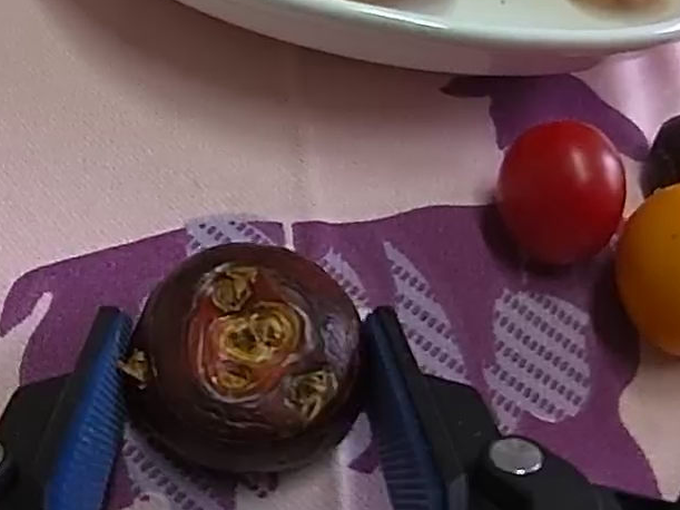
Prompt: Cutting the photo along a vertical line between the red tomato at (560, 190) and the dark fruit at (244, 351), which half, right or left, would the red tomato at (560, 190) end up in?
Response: right

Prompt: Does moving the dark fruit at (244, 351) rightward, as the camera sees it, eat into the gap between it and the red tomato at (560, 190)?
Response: yes

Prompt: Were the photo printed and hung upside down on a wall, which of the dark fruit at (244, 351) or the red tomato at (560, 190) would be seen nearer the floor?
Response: the red tomato

